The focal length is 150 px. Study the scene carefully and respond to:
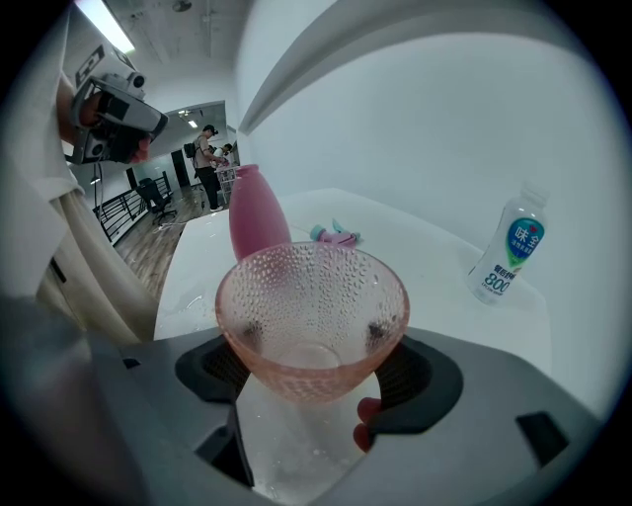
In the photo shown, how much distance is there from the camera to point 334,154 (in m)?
0.643

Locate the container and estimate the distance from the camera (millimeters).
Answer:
(259,211), 159 millimeters

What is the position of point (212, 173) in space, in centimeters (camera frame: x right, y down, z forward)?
(-187.8, -144.1, 228.4)

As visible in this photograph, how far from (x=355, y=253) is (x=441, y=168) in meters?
0.436

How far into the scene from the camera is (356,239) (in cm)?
28.4

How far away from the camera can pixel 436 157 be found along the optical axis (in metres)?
0.296

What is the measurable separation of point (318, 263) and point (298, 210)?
14.34 inches

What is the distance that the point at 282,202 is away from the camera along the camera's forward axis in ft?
1.641

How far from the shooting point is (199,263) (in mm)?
246

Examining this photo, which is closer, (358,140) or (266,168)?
(358,140)

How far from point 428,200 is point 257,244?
1.524ft

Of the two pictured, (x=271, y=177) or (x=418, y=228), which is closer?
(x=418, y=228)

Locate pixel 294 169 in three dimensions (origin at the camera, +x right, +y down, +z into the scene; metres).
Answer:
(-0.150, -0.625, 1.058)

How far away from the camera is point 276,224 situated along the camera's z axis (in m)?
0.176

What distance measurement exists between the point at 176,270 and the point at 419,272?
0.432 meters

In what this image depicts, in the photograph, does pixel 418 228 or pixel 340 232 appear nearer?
pixel 340 232

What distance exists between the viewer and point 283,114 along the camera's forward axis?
2.978 feet

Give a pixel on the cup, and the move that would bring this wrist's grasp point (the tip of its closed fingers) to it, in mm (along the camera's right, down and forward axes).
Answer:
(311, 314), offset (5, -8, -4)

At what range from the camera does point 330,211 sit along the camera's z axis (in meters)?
0.414
